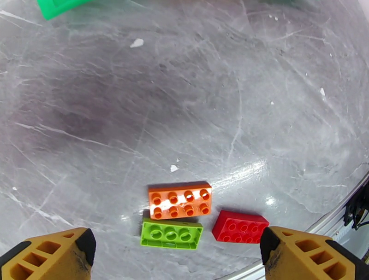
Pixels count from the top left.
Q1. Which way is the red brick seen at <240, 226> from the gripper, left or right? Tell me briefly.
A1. The red brick seen at <240, 226>? right.

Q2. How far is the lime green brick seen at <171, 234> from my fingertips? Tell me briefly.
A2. The lime green brick seen at <171, 234> is 11.5 cm away.

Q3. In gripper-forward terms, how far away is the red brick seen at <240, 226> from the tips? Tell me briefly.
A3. Approx. 7.1 cm.

